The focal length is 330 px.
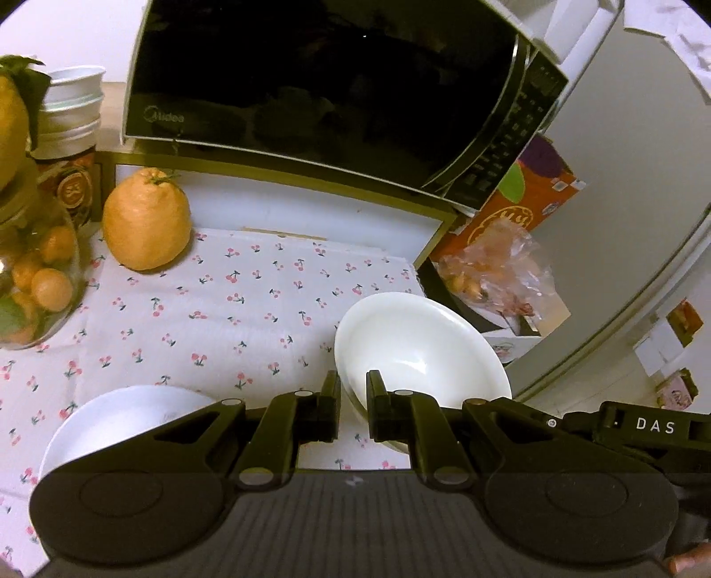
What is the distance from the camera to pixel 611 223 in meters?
0.529

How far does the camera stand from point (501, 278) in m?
0.585

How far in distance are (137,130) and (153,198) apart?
0.067 meters

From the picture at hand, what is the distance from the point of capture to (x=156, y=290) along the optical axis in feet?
0.887

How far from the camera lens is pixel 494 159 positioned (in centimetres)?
35.1

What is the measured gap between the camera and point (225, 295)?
12.06 inches

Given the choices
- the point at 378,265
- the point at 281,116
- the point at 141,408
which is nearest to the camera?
the point at 141,408

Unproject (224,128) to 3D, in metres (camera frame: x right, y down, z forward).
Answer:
(-0.113, -0.152, 0.246)

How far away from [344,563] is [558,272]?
78.6 cm

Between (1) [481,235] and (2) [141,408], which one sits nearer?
(2) [141,408]

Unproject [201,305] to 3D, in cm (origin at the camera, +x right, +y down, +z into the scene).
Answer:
(-14.1, 0.4, 28.5)

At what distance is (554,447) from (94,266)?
0.356m

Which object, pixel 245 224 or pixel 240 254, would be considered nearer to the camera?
pixel 240 254

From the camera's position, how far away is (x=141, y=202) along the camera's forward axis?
228 mm

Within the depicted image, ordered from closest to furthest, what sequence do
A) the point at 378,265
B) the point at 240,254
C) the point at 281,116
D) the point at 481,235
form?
1. the point at 281,116
2. the point at 240,254
3. the point at 378,265
4. the point at 481,235

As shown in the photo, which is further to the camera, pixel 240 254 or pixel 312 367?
pixel 240 254

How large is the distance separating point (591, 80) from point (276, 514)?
96.2cm

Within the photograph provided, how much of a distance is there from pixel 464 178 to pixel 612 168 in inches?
18.93

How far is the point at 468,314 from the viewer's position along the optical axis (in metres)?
0.598

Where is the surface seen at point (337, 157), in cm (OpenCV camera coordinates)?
(-1.5, -14.1, 30.3)

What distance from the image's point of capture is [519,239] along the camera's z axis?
0.597 metres

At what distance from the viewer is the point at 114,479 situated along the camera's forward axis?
0.047 metres

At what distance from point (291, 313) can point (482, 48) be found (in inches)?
12.84
